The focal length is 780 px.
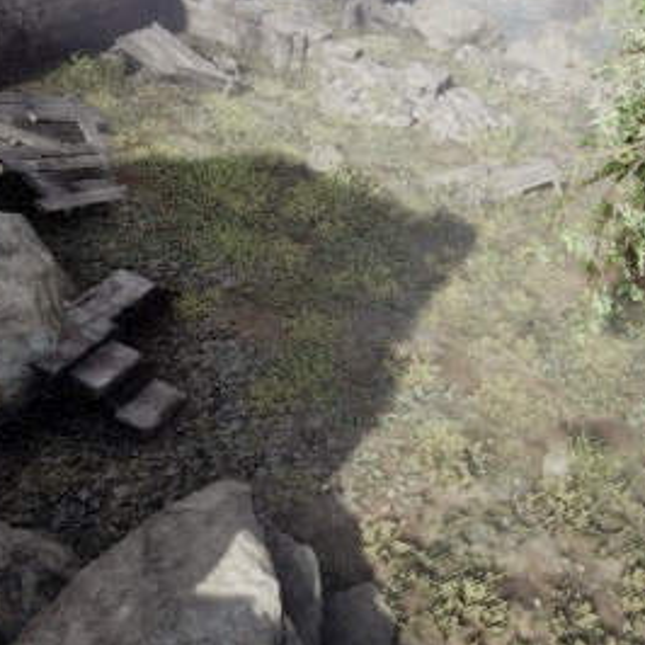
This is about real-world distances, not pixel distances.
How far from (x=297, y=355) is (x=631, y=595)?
20.6 feet

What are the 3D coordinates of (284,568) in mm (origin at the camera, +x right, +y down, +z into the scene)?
(-329, 2783, 10354)

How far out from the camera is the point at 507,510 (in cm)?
1208

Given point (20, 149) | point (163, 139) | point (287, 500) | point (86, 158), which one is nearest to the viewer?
point (287, 500)

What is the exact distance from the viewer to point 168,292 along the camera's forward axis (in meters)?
14.9

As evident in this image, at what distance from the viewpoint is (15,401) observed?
1275 centimetres

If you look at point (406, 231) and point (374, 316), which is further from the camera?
point (406, 231)

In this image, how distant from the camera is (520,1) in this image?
47.2m

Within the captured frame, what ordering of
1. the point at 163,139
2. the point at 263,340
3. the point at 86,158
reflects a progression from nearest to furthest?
the point at 263,340 → the point at 86,158 → the point at 163,139

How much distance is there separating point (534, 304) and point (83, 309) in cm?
834

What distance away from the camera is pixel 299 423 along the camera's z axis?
13336 millimetres

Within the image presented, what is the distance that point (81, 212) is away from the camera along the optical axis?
57.3 feet

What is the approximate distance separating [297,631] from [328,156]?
13.0 m

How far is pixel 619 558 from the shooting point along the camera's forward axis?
11.5 m

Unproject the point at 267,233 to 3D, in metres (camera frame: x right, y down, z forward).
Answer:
(-1.13, -1.97, 17.38)

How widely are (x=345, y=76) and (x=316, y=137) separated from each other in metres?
4.44

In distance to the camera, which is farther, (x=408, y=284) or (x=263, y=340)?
(x=408, y=284)

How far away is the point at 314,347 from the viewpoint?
14.4m

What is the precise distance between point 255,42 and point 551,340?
1538 cm

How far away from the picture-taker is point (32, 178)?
1689cm

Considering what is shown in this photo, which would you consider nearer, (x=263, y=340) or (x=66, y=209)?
(x=263, y=340)

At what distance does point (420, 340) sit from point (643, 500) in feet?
15.8

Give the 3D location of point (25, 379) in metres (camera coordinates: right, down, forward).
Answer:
(-4.12, 0.65, 12.79)
